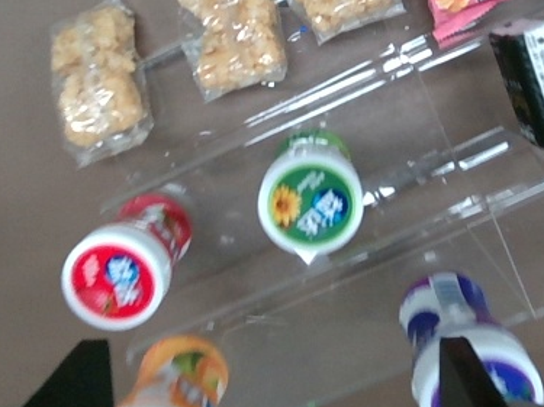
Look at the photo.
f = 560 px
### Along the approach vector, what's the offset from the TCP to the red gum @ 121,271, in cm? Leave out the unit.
13.7

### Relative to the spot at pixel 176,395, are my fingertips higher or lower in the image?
Higher.

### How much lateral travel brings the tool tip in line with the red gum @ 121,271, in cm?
left: 9.4

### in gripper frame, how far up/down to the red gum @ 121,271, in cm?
down: 2.8

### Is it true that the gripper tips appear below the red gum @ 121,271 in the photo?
Yes.

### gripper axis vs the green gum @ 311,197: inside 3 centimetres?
Yes.

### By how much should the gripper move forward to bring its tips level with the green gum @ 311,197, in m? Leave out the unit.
0.135

